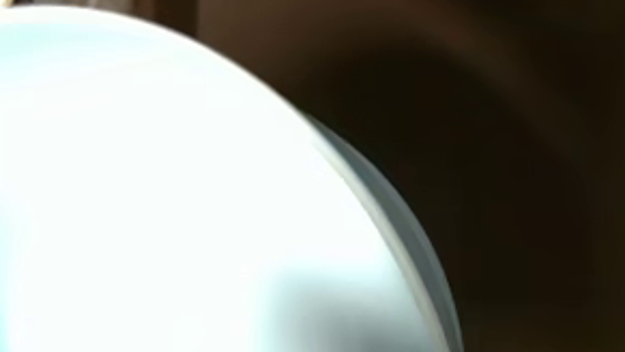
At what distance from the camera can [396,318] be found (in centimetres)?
11.8

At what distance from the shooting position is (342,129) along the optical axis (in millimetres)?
238

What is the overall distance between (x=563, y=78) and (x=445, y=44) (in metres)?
0.04

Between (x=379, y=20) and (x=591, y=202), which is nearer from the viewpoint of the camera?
(x=591, y=202)

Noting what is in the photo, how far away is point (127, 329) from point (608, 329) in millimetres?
130

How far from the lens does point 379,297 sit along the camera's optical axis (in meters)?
0.12

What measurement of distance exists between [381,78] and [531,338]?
10.0cm

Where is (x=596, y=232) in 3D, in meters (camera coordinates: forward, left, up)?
(0.202, -0.086, -0.018)

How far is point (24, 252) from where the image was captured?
147mm

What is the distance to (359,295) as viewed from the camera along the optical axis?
0.401ft

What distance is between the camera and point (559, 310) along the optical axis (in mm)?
197

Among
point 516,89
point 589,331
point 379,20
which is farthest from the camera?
point 379,20

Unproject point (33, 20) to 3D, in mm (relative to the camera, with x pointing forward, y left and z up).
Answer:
(111, 40, 23)

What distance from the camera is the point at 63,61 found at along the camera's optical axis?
0.12 metres

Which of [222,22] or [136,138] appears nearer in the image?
[136,138]

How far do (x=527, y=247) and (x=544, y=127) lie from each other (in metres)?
0.04

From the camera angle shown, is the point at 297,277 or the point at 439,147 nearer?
the point at 297,277

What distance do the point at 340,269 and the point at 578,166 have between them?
0.12 m

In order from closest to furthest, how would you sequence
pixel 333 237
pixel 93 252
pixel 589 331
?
pixel 333 237 < pixel 93 252 < pixel 589 331

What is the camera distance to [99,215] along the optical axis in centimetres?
14.2

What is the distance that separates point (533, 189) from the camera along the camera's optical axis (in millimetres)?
212

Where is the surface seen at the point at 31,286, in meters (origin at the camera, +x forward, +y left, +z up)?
(0.149, 0.053, -0.021)

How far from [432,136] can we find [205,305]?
11.3 centimetres
